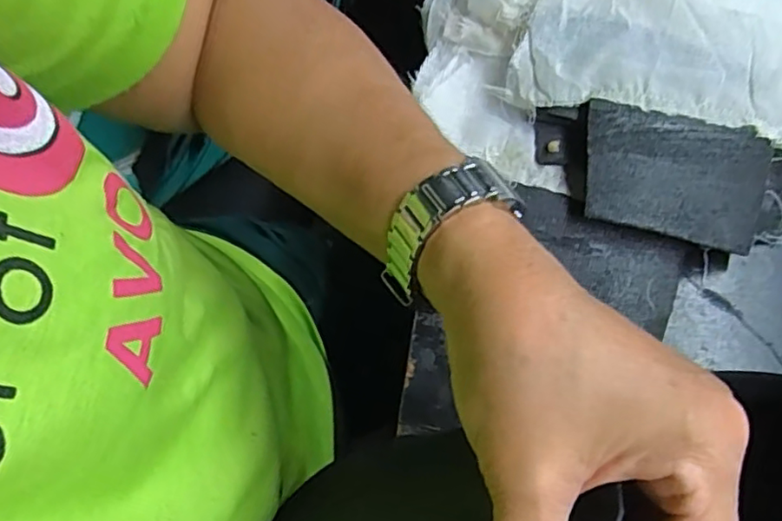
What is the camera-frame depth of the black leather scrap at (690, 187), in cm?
31.6
